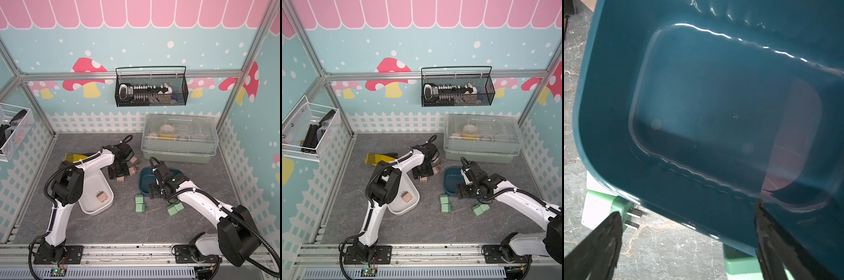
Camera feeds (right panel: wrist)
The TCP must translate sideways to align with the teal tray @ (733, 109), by 5 centimetres right.
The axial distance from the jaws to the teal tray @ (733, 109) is 10 centimetres.
